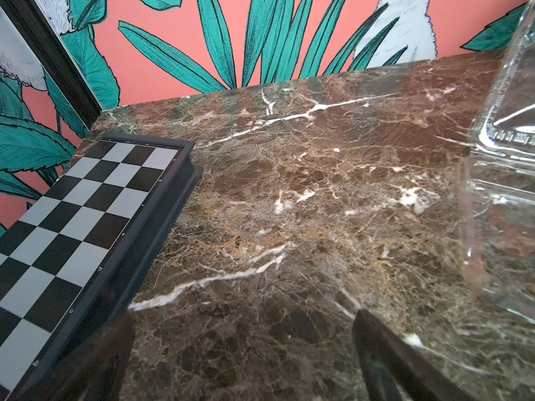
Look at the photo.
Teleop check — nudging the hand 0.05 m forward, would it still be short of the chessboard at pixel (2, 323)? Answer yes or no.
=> no
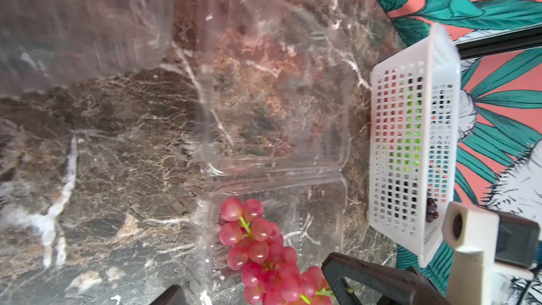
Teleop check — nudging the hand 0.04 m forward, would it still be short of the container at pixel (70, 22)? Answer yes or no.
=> yes
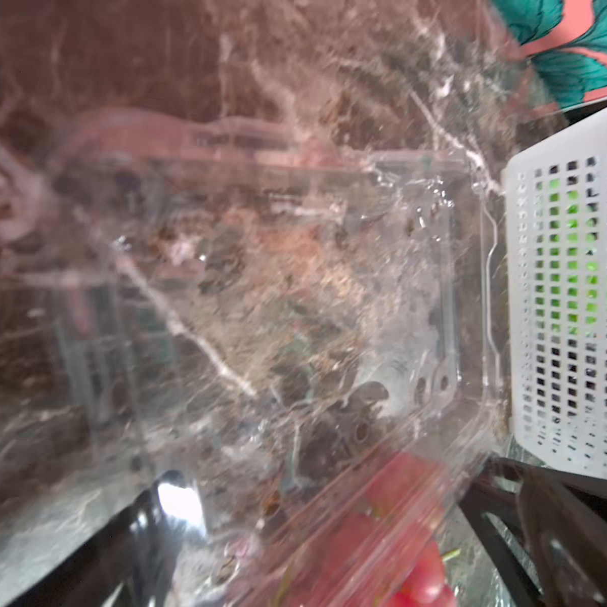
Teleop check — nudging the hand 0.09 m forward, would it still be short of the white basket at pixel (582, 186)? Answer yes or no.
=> yes
